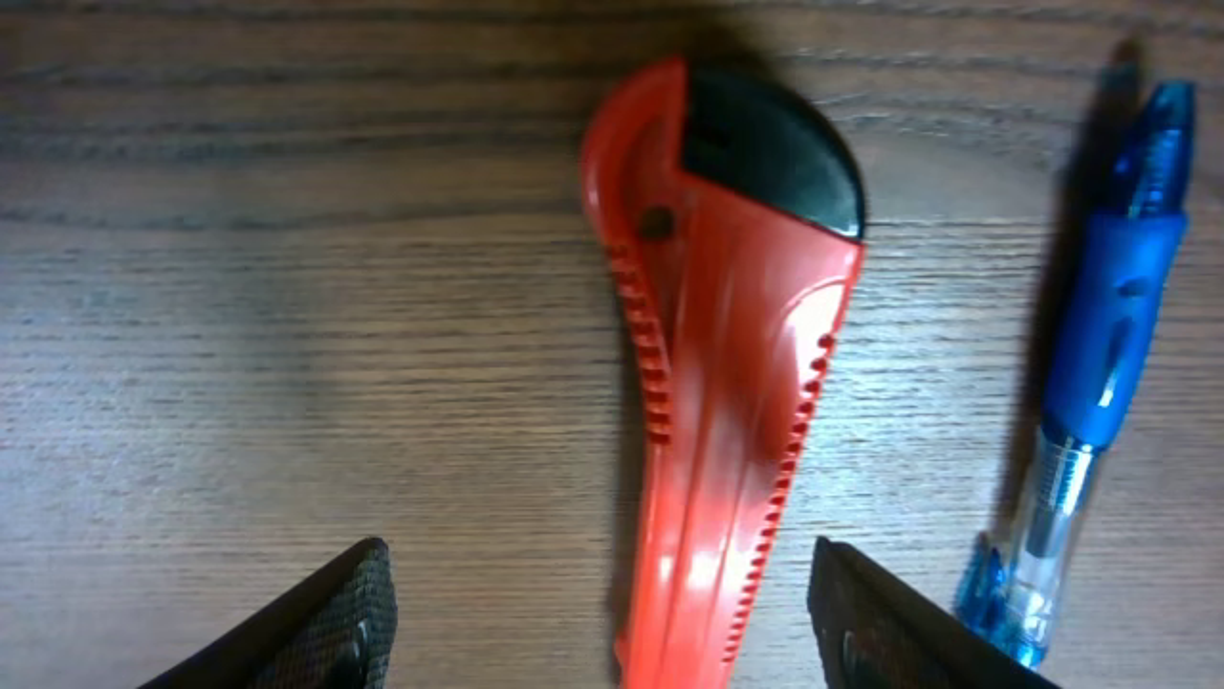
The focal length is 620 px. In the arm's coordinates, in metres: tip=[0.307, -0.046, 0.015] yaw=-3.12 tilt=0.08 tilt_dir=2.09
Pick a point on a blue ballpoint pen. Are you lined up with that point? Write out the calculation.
Blue ballpoint pen: pixel (1136, 226)
Going straight down, the gripper lands at: (601, 461)
Error right in the image ≈ 0.076 m
Error up in the image ≈ 0.049 m
Image right, in the arm's axes = (cos(yaw), sin(yaw)) = (cos(-3.12), sin(-3.12)) = (-1.000, -0.022)
Image up, in the arm's axes = (-sin(yaw), cos(yaw)) = (0.022, -1.000)
Move = error right × image right + error up × image up = 0.076 × (-1.000, -0.022) + 0.049 × (0.022, -1.000) = (-0.075, -0.051) m
New position = tip + move = (0.307, -0.046) + (-0.075, -0.051) = (0.232, -0.097) m
Length of the move = √((-0.075)² + (-0.051)²) = 0.091 m
Lined up (within 0.02 m)? 0.091 ≥ 0.02, so no
